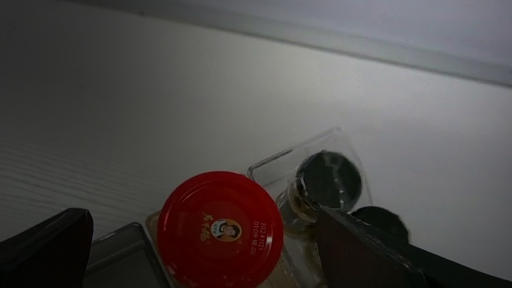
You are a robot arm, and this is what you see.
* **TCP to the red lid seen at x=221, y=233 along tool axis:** 0.022 m.
